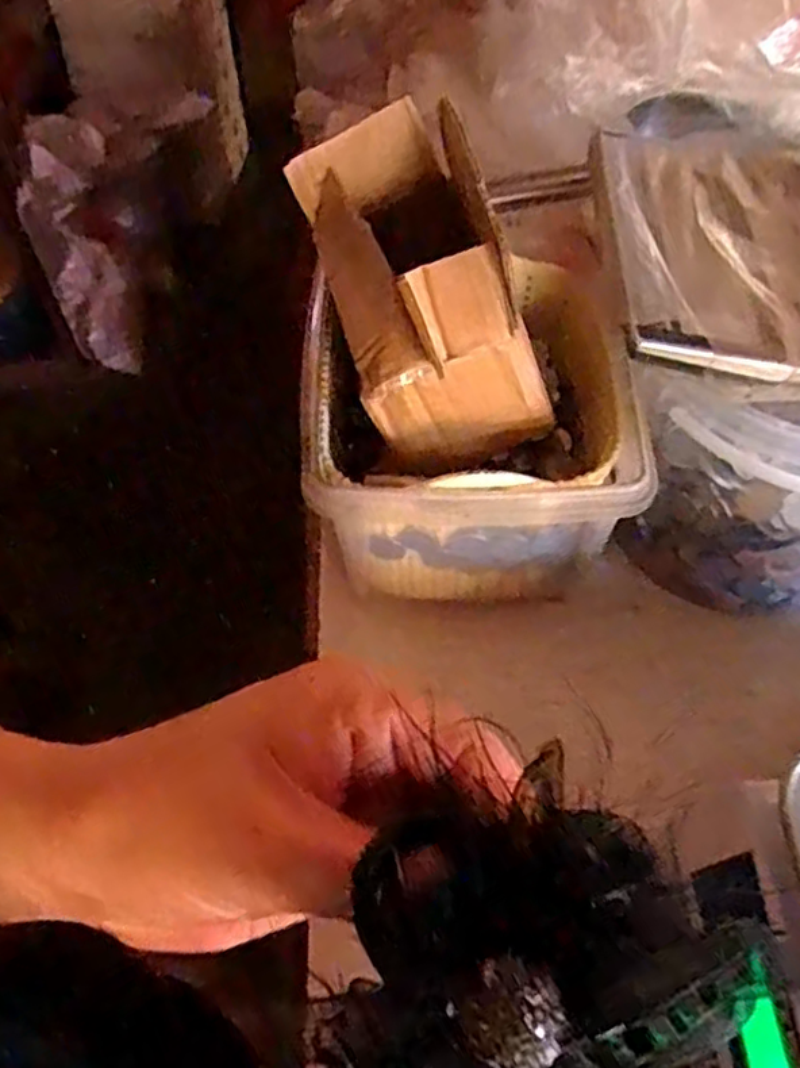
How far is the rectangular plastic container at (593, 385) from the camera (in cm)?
44.5
